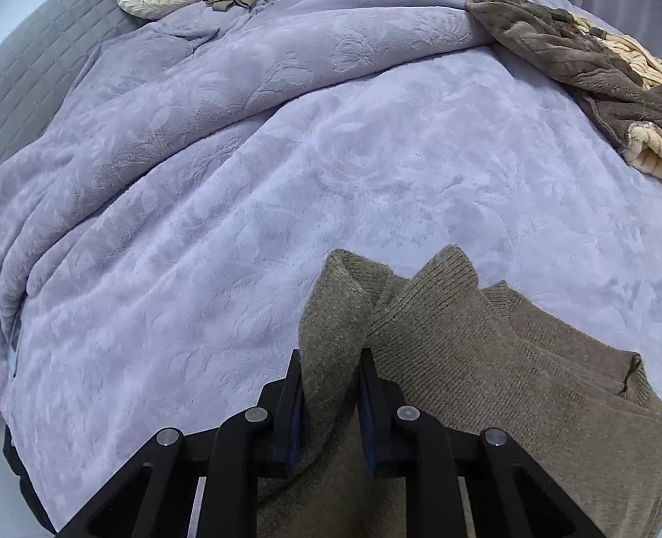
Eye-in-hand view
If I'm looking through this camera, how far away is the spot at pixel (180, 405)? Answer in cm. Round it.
Approximately 19 centimeters.
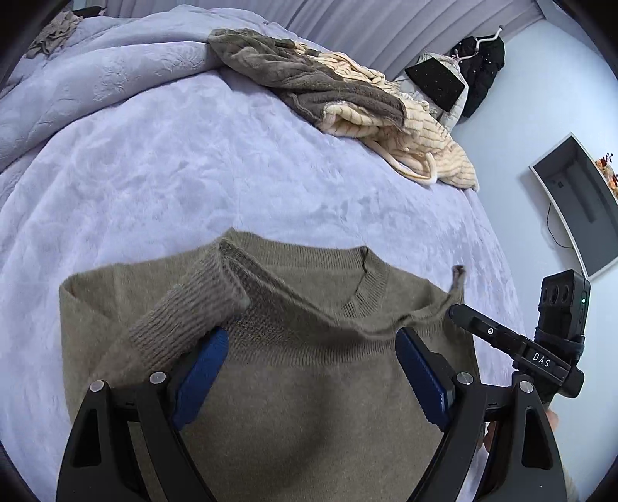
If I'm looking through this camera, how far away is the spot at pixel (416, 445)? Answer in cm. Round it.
Approximately 17 centimeters.
